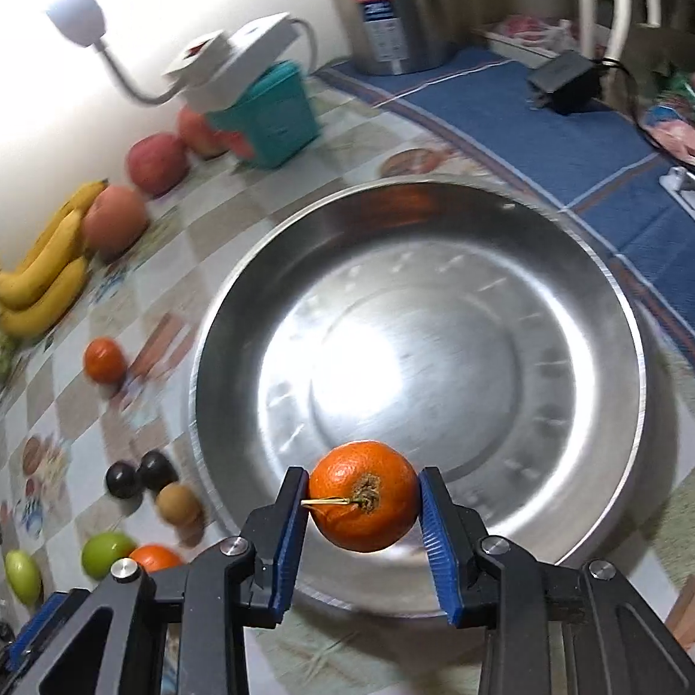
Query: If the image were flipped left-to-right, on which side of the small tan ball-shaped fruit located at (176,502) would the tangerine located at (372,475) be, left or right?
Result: left
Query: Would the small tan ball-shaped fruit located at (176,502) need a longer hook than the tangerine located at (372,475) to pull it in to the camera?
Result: yes
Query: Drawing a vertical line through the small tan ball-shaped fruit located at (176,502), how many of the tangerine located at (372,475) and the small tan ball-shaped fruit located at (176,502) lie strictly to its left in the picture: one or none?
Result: none
